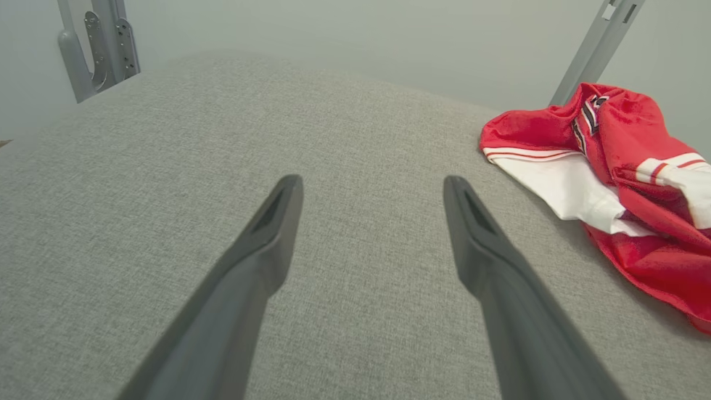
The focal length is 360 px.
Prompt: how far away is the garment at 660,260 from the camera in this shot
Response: About 21.6cm.

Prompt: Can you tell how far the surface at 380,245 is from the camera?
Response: About 22.5cm.

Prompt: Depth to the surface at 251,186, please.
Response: About 24.3cm.

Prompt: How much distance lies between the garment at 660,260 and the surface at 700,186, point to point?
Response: About 6.0cm.

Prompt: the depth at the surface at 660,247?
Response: About 22.5cm.

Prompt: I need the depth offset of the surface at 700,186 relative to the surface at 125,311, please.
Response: About 4.6cm.

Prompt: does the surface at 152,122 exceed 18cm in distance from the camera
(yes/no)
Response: Yes.

